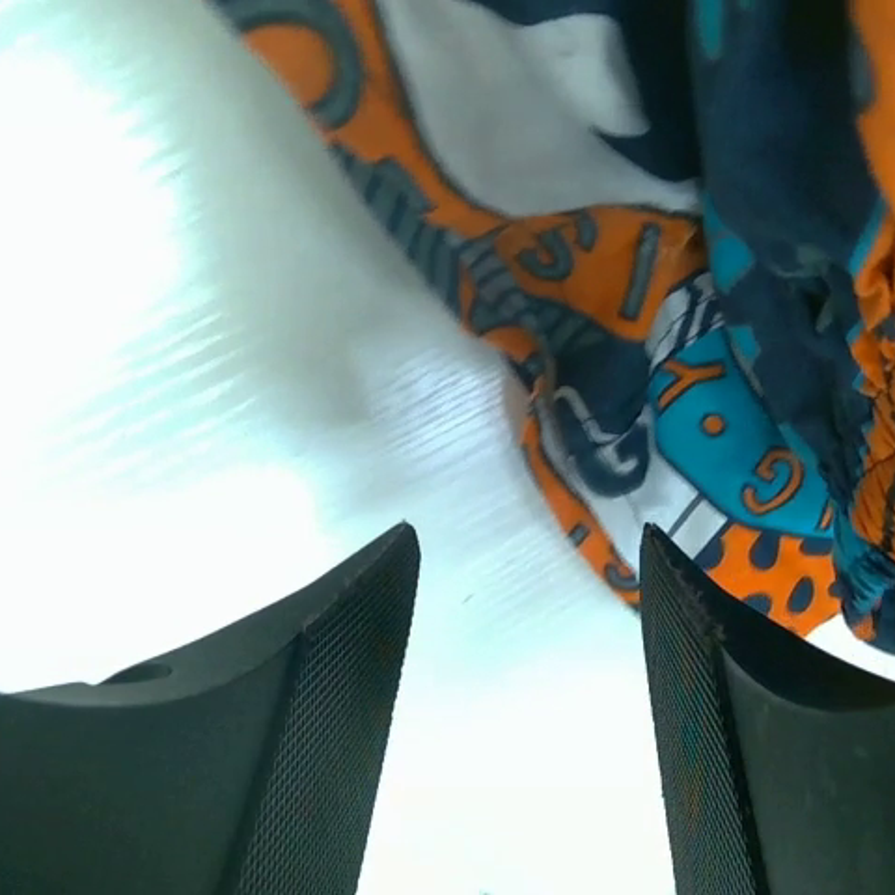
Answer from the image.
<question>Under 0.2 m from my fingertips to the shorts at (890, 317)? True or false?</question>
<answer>True</answer>
